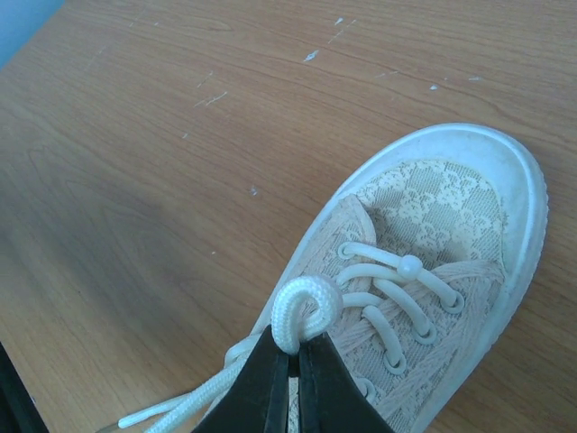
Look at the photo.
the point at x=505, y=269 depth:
13 cm.
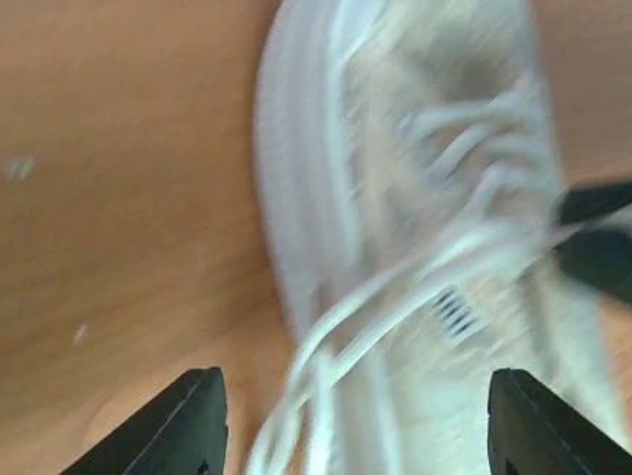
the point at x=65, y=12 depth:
17 cm.
